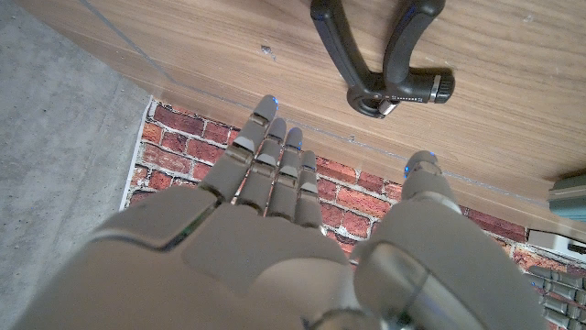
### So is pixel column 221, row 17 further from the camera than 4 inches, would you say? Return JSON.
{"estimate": true}

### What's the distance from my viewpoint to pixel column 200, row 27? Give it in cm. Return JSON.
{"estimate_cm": 23.6}

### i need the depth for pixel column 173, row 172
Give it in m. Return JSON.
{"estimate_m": 0.737}

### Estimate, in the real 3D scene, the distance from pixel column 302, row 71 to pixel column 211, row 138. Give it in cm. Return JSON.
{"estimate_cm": 58.3}

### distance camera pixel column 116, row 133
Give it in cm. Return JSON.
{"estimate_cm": 59.5}

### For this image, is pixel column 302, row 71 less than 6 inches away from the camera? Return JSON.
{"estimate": false}

